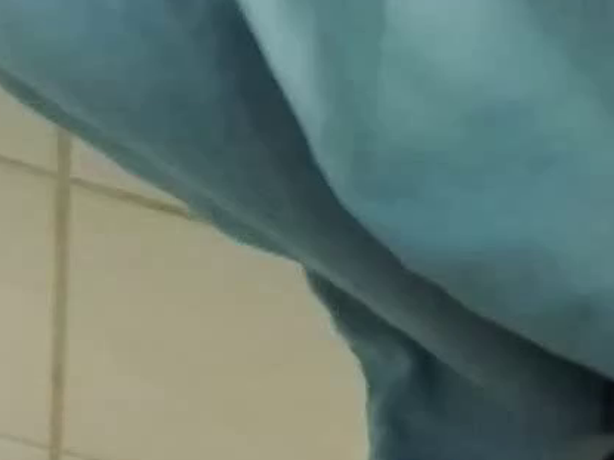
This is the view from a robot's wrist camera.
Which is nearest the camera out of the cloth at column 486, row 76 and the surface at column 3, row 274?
the cloth at column 486, row 76
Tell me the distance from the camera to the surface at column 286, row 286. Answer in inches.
11.6 inches
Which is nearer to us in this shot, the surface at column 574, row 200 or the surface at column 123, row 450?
the surface at column 574, row 200
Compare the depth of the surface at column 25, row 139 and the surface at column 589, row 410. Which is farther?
the surface at column 25, row 139
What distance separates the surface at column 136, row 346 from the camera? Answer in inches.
12.6 inches
